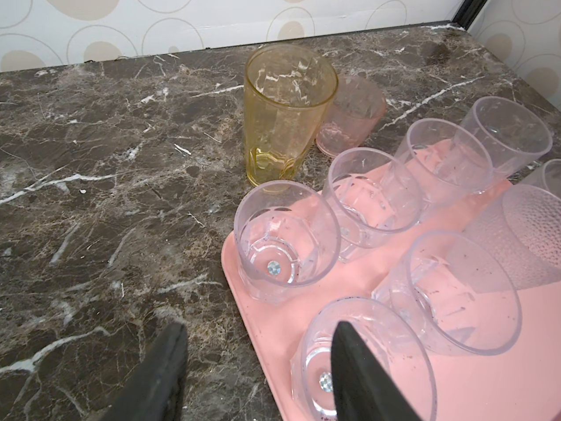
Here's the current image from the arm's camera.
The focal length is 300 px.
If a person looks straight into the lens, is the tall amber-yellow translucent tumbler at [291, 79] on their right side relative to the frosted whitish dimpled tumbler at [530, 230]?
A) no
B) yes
B) yes
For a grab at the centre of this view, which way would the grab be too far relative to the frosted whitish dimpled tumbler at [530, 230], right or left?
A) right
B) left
B) left
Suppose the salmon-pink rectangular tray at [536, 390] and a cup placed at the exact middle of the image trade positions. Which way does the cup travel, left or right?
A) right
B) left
A) right
